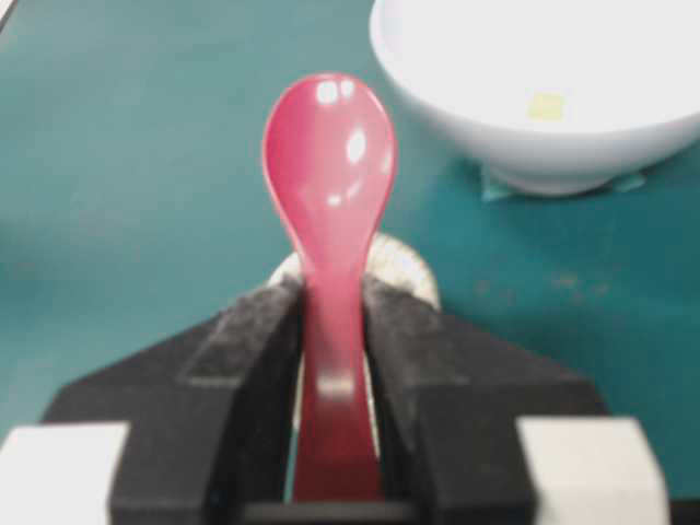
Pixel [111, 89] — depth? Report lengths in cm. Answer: 40 centimetres.
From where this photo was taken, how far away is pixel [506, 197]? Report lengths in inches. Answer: Estimated at 12 inches.
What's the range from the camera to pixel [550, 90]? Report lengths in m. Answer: Roughly 0.32 metres from the viewpoint.
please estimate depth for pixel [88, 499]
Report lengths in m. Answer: 0.07 metres or so.
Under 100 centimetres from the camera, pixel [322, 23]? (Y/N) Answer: Y.
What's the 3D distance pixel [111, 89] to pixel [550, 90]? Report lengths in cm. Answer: About 24 centimetres.
